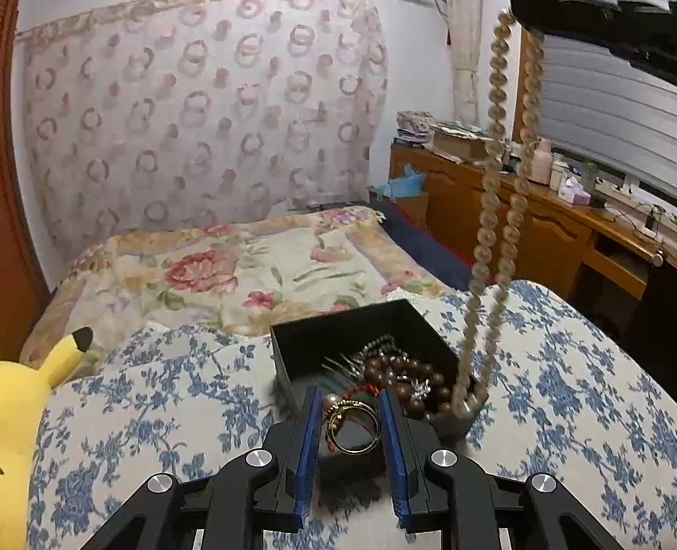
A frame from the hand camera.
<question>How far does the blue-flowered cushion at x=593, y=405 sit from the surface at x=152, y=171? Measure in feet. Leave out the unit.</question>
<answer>7</answer>
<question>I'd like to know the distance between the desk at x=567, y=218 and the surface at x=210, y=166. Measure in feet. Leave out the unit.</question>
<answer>6</answer>
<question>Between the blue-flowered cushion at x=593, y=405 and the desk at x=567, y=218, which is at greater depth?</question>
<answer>desk</answer>
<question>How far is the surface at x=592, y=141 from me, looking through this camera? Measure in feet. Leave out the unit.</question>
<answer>4</answer>
